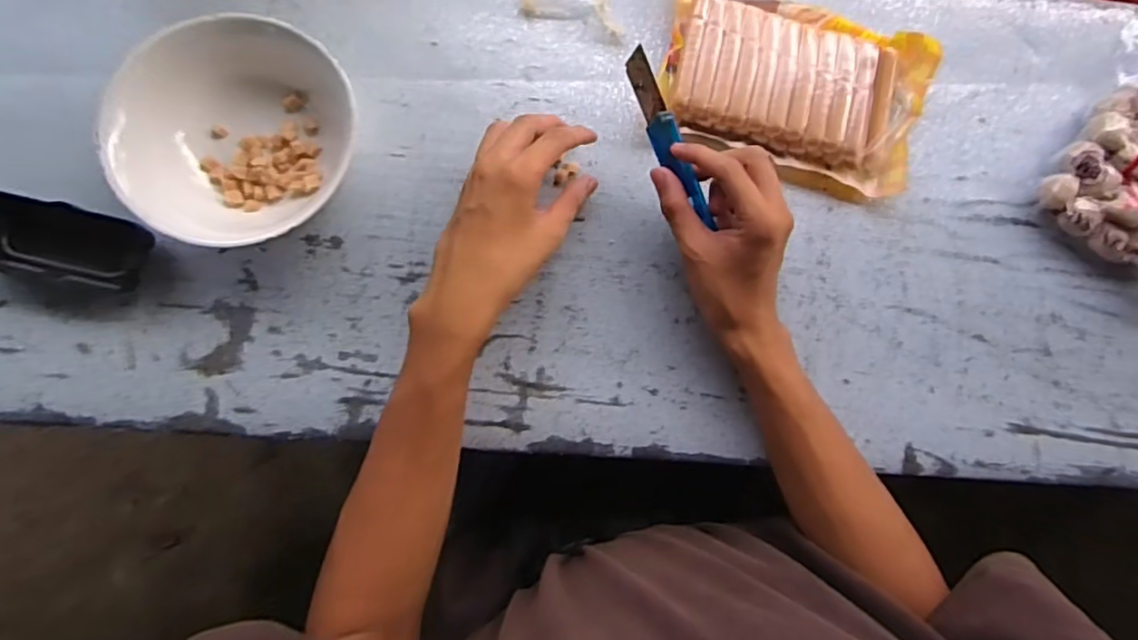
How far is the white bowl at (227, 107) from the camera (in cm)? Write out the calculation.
Edge pixels: (96, 131), (355, 131)
Real size ≈ 17.9 cm
Size in pixels = 355 - 96 = 259 px
Focal length ≈ 620 px
Distance from the camera = focal length × real size / size in pixels = 620 × 17.9 / 259 = 42.8 cm
